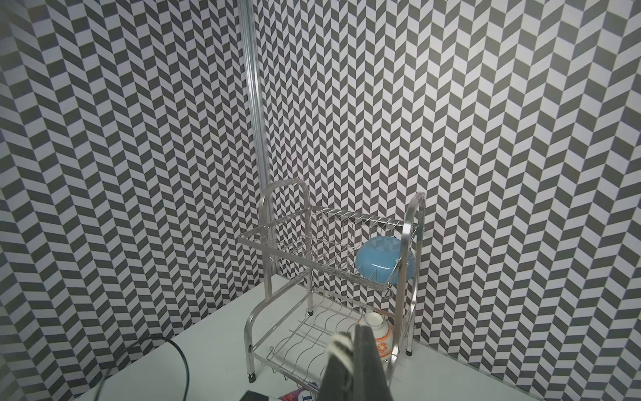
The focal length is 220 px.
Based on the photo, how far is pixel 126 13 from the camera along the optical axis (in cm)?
47.0

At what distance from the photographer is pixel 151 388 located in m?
0.52

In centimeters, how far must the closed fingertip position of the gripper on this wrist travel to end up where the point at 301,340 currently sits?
61.7

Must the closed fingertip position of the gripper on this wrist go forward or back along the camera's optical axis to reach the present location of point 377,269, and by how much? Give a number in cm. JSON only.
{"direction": "forward", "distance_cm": 29.2}

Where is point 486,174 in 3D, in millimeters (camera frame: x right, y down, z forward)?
(311, -62, 453)

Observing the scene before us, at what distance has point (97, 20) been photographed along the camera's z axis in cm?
44.1

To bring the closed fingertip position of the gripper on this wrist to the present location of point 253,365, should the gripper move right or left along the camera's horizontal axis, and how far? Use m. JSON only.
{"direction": "left", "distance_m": 0.186}

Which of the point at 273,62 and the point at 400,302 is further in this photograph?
the point at 273,62

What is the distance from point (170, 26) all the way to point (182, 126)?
0.21 metres

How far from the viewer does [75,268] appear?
1.583ft

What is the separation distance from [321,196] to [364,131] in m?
0.23

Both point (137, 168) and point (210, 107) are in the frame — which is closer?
point (137, 168)

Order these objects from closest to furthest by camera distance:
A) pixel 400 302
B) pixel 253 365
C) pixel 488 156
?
pixel 400 302 → pixel 488 156 → pixel 253 365

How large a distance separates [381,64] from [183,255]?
0.71 metres

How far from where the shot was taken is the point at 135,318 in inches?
23.01

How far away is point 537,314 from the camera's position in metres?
0.46

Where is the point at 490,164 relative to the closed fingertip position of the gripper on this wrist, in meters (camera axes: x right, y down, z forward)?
(0.307, -0.131, 0.350)

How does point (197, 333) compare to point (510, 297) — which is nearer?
point (510, 297)

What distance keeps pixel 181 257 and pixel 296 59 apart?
0.62 m

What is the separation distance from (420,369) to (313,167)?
0.58 metres

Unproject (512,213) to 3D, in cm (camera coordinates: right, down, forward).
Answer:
(35.8, 1.0, 44.7)

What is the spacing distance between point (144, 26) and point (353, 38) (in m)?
0.47

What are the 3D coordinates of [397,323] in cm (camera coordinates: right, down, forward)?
(11.3, 18.6, 38.7)

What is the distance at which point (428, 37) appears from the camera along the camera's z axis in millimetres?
443

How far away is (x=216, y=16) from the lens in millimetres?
612

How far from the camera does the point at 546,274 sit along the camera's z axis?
0.44 metres

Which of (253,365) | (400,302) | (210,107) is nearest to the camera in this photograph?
(400,302)
